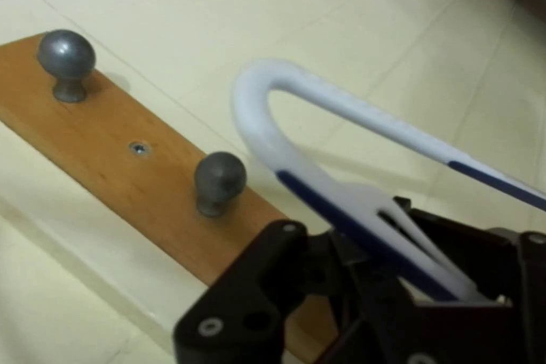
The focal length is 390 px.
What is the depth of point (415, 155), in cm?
32.2
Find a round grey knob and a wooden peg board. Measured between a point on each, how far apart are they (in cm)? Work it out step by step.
Round grey knob: at (66, 56), depth ≈ 15.5 cm
Wooden peg board: at (82, 133), depth ≈ 16.8 cm
Difference across the image ≈ 2.9 cm
Depth difference = 16.8 - 15.5 = 1.3 cm
Total distance = sqrt(difference across the image^2 + depth difference^2) = sqrt(2.9^2 + 1.3^2) = 3.2 cm
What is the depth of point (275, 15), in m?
0.36
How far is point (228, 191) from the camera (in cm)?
15.0
